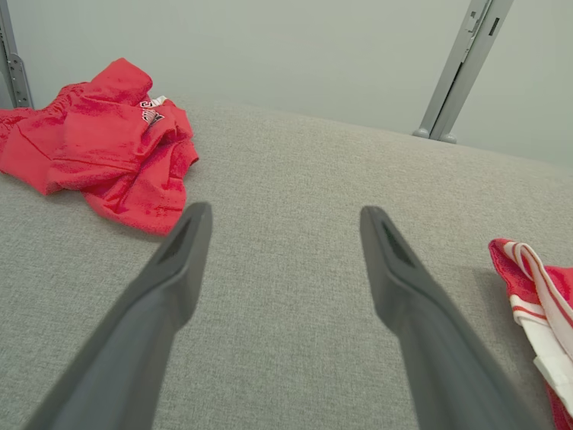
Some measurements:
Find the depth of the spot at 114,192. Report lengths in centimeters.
Somewhere near 29.7 cm.
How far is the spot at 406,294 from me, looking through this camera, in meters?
Maybe 0.078 m.
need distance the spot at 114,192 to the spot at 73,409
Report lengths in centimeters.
I'd say 27.0 cm.
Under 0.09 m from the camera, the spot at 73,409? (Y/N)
Y
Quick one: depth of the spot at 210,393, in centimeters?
Estimated at 21.6 cm.
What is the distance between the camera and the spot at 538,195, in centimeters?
About 43.5 cm.
